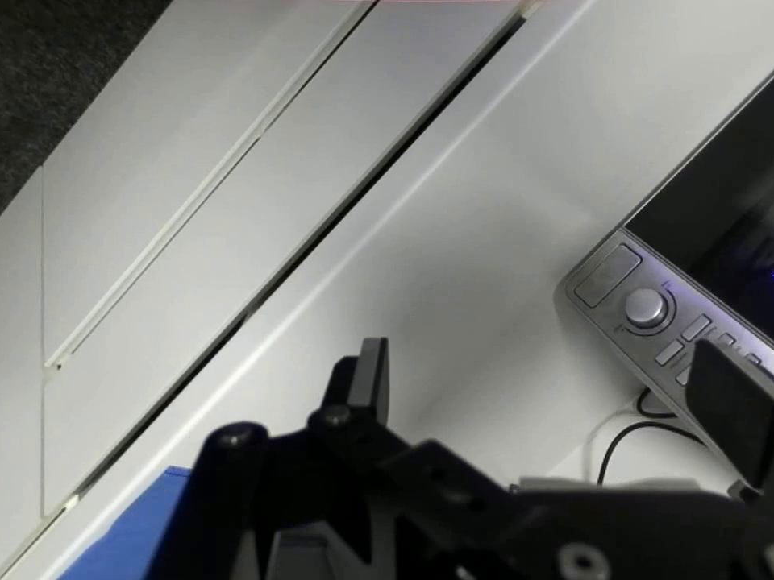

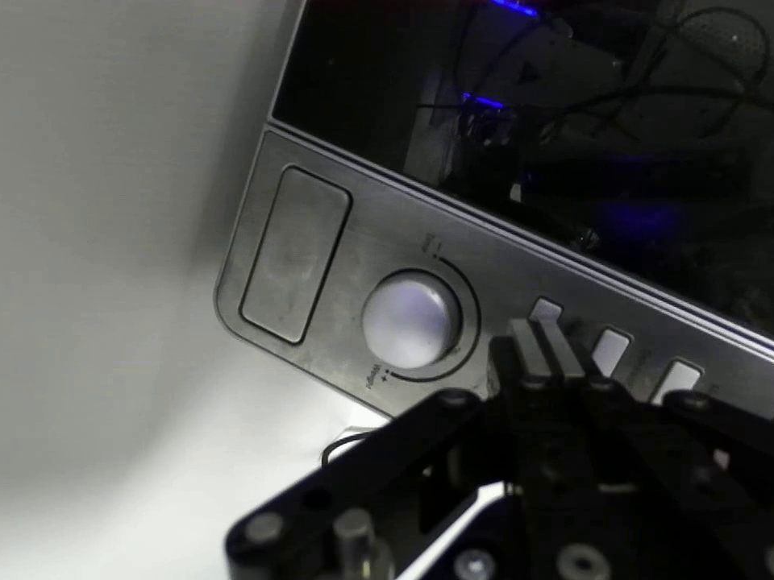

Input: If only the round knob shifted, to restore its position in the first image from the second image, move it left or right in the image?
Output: right
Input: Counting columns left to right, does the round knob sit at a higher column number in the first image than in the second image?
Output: yes
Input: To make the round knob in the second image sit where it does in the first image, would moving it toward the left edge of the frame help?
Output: no
